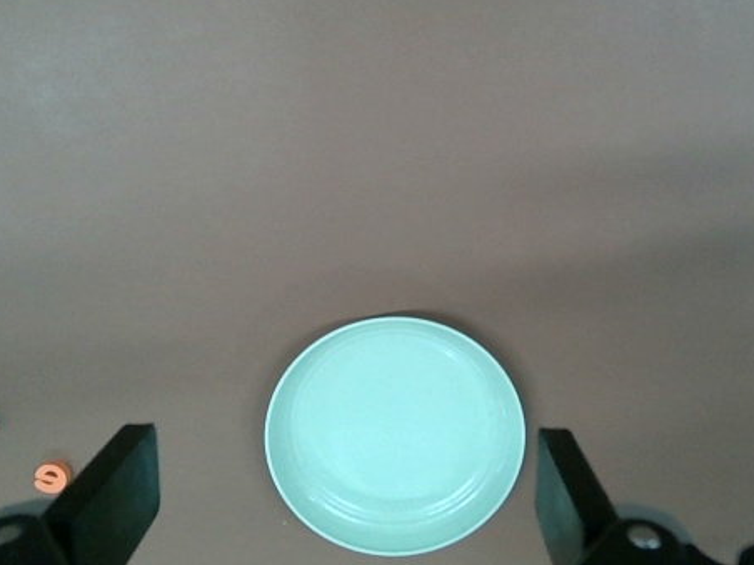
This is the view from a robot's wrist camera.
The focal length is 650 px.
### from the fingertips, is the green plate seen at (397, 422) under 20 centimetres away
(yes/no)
No.

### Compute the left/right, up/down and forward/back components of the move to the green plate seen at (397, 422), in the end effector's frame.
1.5 centimetres right / 15.0 centimetres down / 33.2 centimetres forward.

